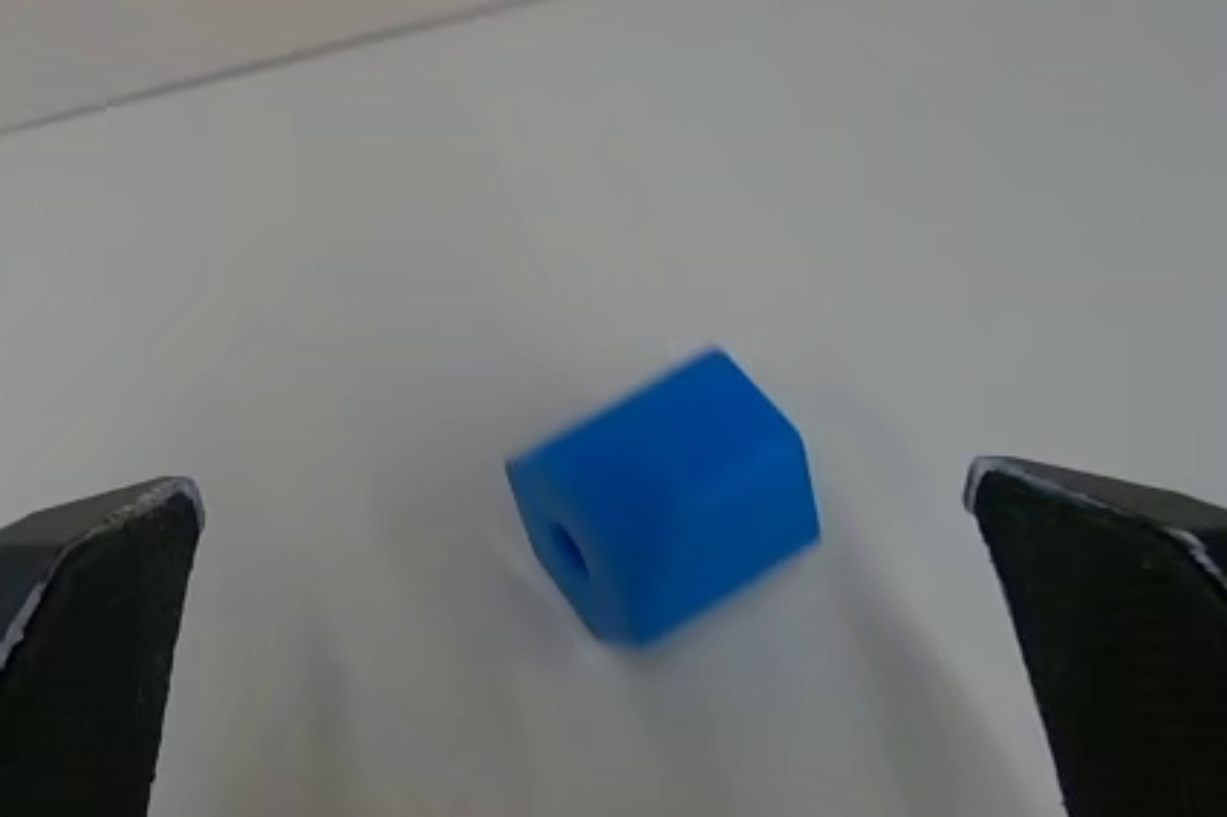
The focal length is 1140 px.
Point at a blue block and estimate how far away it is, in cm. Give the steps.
Pixel: (665, 495)
Endpoints: (549, 572), (791, 426)
Apparent span = sqrt((791 - 549)**2 + (572 - 426)**2) = 283 px
Actual span ~ 3.6 cm
Distance from the camera = focal length * actual span / apparent span = 1140 * 3.6 / 283 = 14.5 cm
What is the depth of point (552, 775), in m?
0.140
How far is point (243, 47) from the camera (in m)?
0.227
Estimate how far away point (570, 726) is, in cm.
14.4
